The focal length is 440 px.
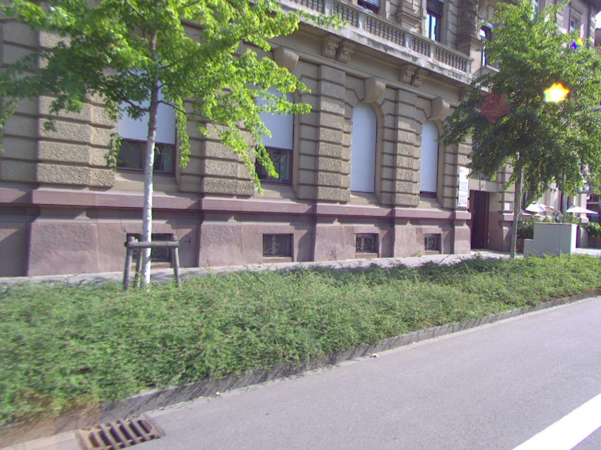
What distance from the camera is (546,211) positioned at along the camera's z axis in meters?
21.1

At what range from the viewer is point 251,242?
11.5 metres

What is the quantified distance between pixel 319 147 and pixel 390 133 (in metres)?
3.16

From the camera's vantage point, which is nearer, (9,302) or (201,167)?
(9,302)

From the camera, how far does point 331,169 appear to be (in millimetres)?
12914

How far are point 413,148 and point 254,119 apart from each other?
9917 mm

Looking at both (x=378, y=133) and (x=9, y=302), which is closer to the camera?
(x=9, y=302)

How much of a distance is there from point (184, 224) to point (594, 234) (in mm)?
23518

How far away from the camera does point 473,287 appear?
793cm

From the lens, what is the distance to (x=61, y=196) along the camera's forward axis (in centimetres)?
893

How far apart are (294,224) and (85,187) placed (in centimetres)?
521

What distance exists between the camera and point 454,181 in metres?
16.5

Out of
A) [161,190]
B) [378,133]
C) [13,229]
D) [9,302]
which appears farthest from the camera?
[378,133]

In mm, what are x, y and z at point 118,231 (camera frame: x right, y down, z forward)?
(-3843, 136, 9698)

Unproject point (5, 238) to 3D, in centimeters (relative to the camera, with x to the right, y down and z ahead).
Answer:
(-542, 24, 858)

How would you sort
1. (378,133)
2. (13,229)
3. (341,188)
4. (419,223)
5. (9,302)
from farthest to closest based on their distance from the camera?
(419,223) → (378,133) → (341,188) → (13,229) → (9,302)

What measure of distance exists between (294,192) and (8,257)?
6671 millimetres

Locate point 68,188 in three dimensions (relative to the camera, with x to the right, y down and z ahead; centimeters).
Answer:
(-456, -69, 910)

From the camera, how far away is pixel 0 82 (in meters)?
5.19

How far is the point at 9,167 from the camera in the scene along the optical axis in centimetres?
865

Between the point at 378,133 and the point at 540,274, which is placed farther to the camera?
the point at 378,133

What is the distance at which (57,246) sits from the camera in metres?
8.91

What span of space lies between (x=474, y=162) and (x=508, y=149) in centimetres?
149
